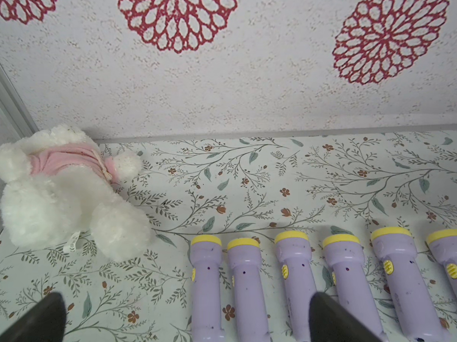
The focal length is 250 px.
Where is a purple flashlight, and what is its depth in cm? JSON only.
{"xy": [244, 252], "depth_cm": 33.6}
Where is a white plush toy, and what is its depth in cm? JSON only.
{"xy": [60, 200], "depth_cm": 27.9}
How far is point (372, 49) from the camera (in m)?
0.447
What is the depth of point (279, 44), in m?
0.451
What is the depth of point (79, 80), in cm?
52.4
